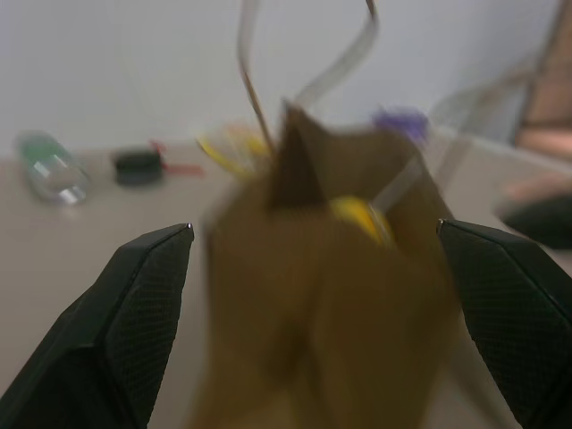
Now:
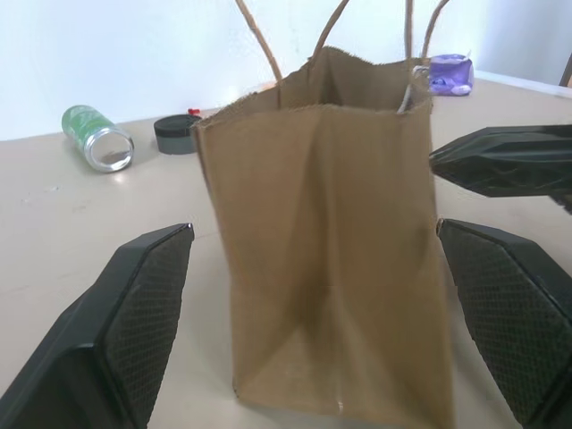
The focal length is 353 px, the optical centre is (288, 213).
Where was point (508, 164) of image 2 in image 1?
hidden
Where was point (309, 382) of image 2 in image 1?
out of view
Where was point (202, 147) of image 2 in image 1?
moved
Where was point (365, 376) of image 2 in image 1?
out of view
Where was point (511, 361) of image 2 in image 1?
on the gripper
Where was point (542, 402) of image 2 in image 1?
on the gripper
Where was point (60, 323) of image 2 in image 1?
on the gripper
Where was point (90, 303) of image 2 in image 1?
on the gripper
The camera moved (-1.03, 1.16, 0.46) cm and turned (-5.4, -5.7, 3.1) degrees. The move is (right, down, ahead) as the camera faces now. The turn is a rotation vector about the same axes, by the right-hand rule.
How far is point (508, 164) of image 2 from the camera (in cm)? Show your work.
In image 1: hidden, so can't triangulate
Depth ≈ 16.0 cm
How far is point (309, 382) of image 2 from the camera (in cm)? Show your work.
In image 1: out of view, so can't triangulate
Depth ≈ 16.4 cm
